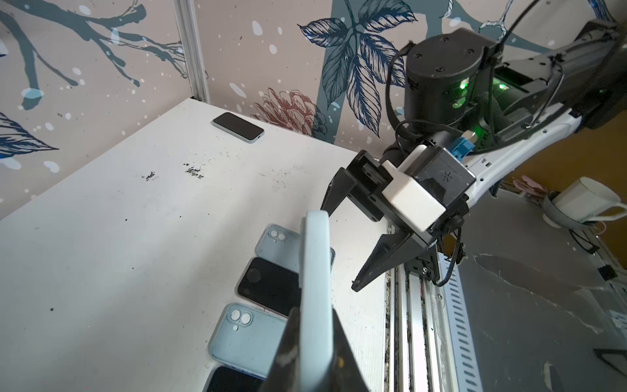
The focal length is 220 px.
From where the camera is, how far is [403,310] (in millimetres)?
413

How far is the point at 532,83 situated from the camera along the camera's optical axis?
0.24 m

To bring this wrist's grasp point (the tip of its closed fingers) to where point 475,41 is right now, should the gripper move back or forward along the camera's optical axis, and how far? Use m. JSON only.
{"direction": "forward", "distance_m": 0.093}

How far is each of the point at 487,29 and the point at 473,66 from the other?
46.8cm

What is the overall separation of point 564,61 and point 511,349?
43.4 centimetres

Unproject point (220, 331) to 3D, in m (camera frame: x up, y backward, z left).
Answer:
(-0.203, -0.340, 0.141)

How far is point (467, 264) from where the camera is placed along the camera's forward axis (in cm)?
49.8

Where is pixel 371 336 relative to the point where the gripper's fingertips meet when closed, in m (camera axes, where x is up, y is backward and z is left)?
(-0.180, -0.280, -0.101)

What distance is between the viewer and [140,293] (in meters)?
0.36

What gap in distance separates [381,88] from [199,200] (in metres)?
0.55

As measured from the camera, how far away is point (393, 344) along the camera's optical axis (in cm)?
38.0

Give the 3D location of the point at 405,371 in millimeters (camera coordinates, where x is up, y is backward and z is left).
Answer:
(-269, -352, -149)

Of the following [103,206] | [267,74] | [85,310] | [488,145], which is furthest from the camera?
[267,74]

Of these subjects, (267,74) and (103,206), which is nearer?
(103,206)

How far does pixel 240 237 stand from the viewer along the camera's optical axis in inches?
17.75

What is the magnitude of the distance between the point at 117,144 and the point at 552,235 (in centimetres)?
117.0

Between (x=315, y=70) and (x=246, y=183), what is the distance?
1.201ft

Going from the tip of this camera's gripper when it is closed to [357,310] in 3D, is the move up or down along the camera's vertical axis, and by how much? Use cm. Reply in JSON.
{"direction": "down", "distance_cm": 15.0}

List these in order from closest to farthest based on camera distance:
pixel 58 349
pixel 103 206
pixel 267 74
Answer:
pixel 58 349
pixel 103 206
pixel 267 74

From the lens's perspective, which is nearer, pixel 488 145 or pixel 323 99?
pixel 488 145

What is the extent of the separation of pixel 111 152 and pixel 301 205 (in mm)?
481

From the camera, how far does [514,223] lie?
60.6cm

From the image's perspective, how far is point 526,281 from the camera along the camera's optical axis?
19.33 inches

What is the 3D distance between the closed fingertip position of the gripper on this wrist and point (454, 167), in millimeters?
144

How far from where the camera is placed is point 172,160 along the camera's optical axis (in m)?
0.56

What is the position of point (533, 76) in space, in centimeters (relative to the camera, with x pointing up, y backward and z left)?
(12.0, -24.8, -25.0)

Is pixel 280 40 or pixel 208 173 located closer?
pixel 208 173
